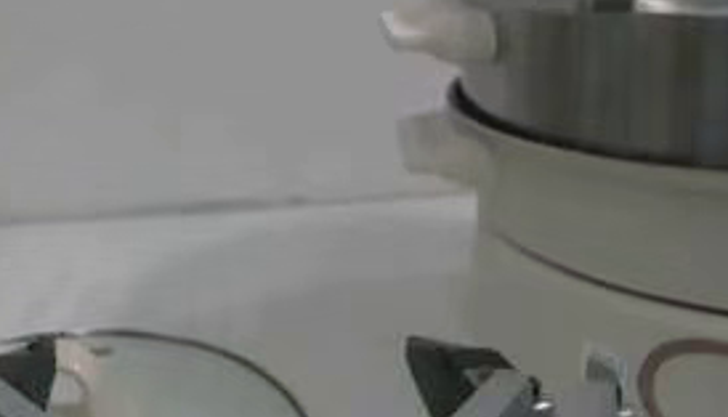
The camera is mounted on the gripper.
Operator: Give me the depth of the surface at (189, 65). Give it in centimeters. Tell me briefly.
Robot: About 72.0 centimetres from the camera.
Operator: How far does the camera sit from the surface at (182, 147)? Give it in centimeters. Tell me briefly.
Robot: Roughly 74.4 centimetres.
Operator: Checking: how far is the surface at (240, 51) from my camera right now? Give it in centimeters. Tell me briefly.
Robot: Depth: 72.1 centimetres.
Operator: which is nearer, the surface at (296, 349) or the surface at (192, 70)
Answer in a sentence.
Robot: The surface at (296, 349) is closer to the camera.
Operator: Estimate the camera's range to the surface at (479, 3). Give it in centimeters. Tell me briefly.
Robot: 40.6 centimetres from the camera.
Operator: i need the depth for the surface at (426, 280)
Give it in centimeters. Tell me briefly.
Robot: Roughly 62.0 centimetres.
Operator: Could you tell me how far apart the surface at (296, 349) and the surface at (182, 147) really are? Give it in centimeters. Answer in a sentence.
Robot: It comes to 27.9 centimetres.
